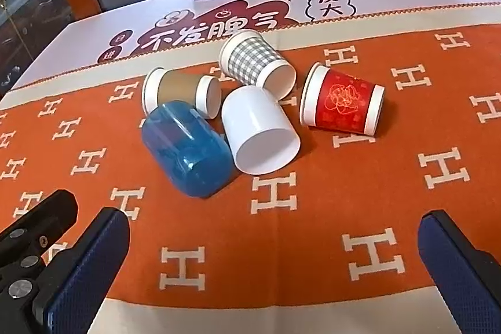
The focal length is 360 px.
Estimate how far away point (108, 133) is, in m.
0.477
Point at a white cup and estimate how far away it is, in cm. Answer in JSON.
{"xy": [261, 136], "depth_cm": 33.8}
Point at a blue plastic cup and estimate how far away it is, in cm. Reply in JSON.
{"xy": [187, 150], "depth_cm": 34.7}
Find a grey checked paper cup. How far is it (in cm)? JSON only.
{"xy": [255, 63], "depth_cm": 42.7}
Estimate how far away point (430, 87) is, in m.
0.416
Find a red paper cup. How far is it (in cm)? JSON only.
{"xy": [342, 101], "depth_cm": 35.3}
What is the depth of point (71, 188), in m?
0.407
